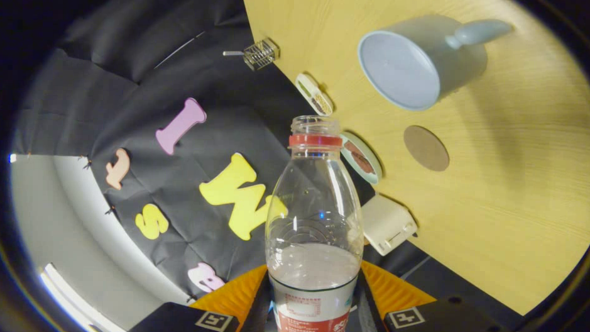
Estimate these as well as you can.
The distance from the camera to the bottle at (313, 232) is 10 cm.
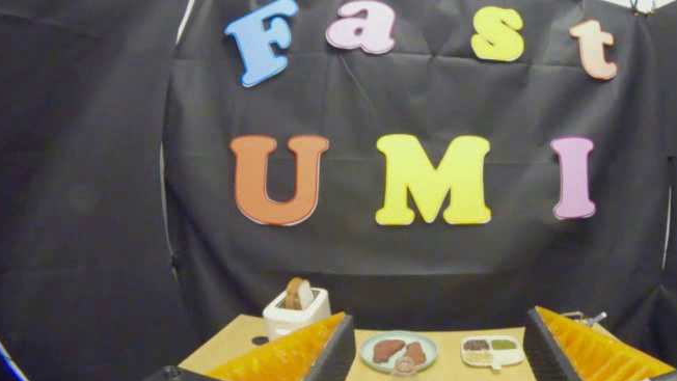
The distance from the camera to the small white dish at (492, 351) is 70 cm.
